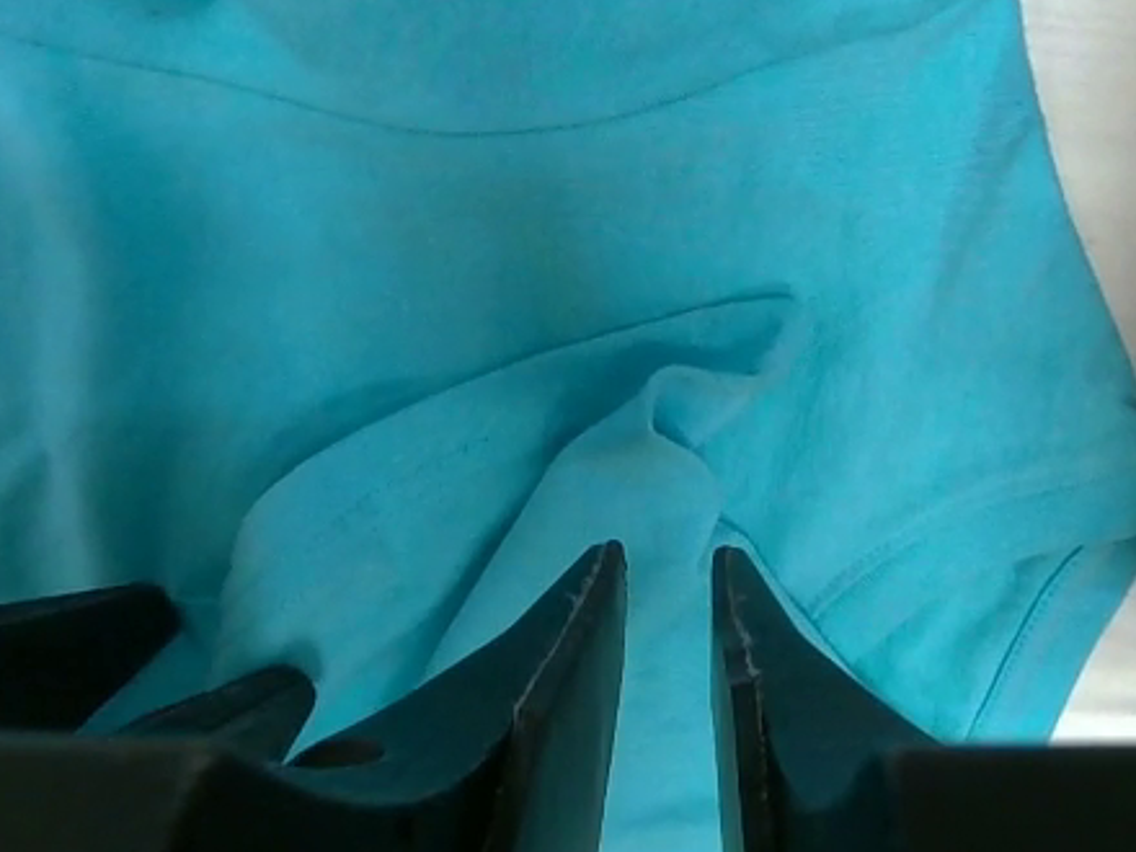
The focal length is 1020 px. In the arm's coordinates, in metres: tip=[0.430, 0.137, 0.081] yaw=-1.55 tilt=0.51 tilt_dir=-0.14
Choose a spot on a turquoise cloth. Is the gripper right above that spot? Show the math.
Turquoise cloth: at (401, 210)
Spot straight below the gripper: (652, 446)
Error right in the picture ≈ -0.044 m
Error up in the picture ≈ 0.044 m
Picture right, in the arm's axes = (cos(yaw), sin(yaw)) = (cos(-1.55), sin(-1.55)) = (0.021, -1.000)
Picture up, in the arm's axes = (-sin(yaw), cos(yaw)) = (1.000, 0.021)
Move = error right × picture right + error up × picture up = -0.044 × (0.021, -1.000) + 0.044 × (1.000, 0.021) = (0.043, 0.045) m
Target = tip + move = (0.430, 0.137) + (0.043, 0.045) = (0.473, 0.182) m
Distance to move = √(0.043² + 0.045²) = 0.062 m
Lined up (within 0.02 m)? 0.062 ≥ 0.02, so no
